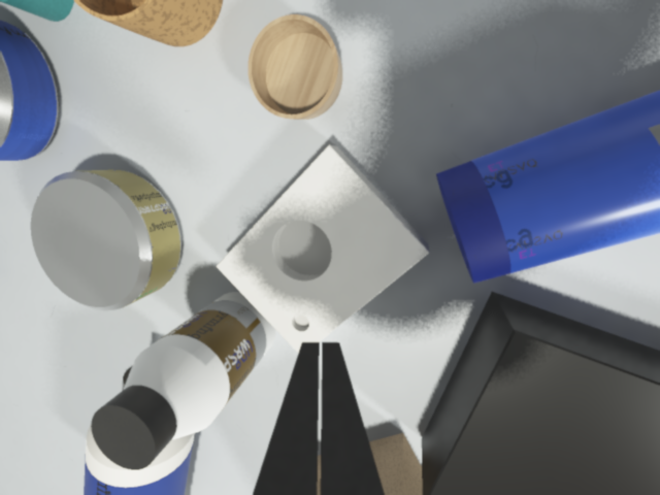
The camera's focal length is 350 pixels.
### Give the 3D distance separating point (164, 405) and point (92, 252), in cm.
~11.1 centimeters

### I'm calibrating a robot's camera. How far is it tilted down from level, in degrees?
~71 deg

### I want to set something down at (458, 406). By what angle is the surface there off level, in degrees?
~90 deg

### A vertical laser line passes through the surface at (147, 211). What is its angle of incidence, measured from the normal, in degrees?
~90 deg

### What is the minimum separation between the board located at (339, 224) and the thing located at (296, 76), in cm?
~1.7 centimeters

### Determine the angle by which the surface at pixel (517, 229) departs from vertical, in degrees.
~85 deg

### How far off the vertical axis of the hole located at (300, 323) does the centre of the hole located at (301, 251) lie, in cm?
~4.3 centimeters

